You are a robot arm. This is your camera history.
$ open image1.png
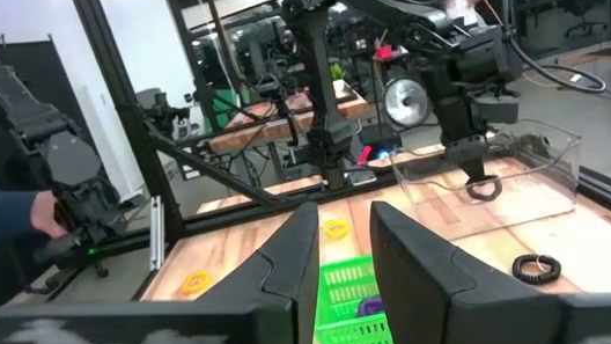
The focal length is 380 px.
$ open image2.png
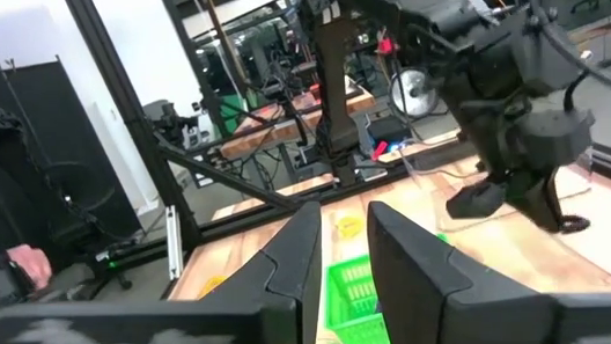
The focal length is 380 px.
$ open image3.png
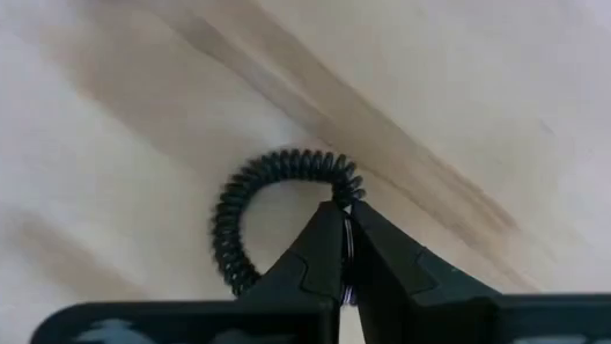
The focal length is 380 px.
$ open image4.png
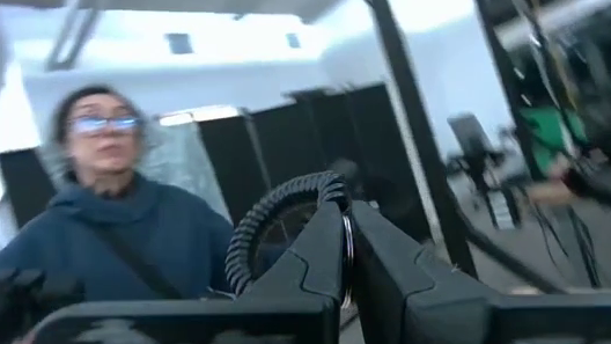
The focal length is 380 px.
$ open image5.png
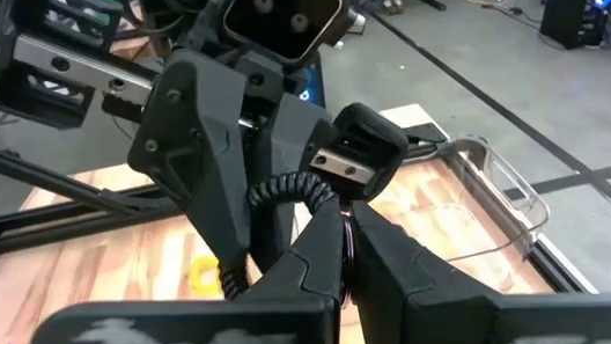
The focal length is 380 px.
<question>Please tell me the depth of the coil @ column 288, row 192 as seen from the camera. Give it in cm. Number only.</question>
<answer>11.9</answer>
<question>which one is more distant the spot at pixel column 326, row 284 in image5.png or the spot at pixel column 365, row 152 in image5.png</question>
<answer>spot at pixel column 365, row 152 in image5.png</answer>
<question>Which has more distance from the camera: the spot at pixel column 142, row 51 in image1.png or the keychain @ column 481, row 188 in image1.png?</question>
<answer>spot at pixel column 142, row 51 in image1.png</answer>
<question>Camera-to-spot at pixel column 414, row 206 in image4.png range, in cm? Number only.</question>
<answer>360.9</answer>
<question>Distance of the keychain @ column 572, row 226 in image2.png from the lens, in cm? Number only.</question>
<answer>43.0</answer>
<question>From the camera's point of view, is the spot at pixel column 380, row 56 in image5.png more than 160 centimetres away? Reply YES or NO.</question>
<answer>YES.</answer>
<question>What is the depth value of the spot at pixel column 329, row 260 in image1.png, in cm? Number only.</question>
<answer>58.6</answer>
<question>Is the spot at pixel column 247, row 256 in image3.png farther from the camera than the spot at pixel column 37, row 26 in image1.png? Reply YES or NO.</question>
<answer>NO.</answer>
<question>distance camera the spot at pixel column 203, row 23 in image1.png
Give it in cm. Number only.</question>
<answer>385.0</answer>
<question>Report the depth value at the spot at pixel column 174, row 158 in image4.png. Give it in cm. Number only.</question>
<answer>291.7</answer>
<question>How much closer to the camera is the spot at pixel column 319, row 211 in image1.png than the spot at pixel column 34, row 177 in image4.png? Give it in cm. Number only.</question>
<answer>87.1</answer>
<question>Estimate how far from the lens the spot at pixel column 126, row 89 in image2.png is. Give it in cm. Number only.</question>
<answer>71.8</answer>
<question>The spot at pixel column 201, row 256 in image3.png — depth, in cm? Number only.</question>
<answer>12.6</answer>
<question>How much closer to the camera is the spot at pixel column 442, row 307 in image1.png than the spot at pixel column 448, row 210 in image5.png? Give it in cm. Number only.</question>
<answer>44.9</answer>
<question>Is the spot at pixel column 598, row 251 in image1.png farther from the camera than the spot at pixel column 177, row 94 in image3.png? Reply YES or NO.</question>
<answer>YES.</answer>
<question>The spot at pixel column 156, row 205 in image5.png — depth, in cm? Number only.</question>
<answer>57.8</answer>
